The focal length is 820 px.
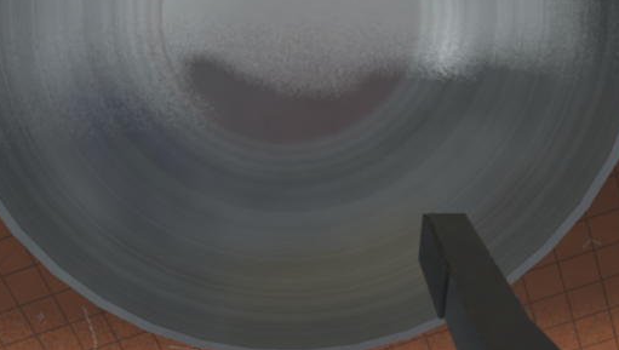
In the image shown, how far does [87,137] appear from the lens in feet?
0.819

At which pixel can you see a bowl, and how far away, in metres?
(288, 79), 0.261 metres

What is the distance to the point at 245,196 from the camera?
0.888 feet

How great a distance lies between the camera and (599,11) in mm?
228

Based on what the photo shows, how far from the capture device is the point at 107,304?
9.48 inches

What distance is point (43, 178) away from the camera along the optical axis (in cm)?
23.9

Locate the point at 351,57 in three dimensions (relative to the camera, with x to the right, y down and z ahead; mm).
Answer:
(13, -37, 259)

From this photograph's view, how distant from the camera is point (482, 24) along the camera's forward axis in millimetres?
252

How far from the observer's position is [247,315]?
25.8cm

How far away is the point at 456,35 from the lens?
25.7 centimetres

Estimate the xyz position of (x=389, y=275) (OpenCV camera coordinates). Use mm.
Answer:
(26, 32, 263)
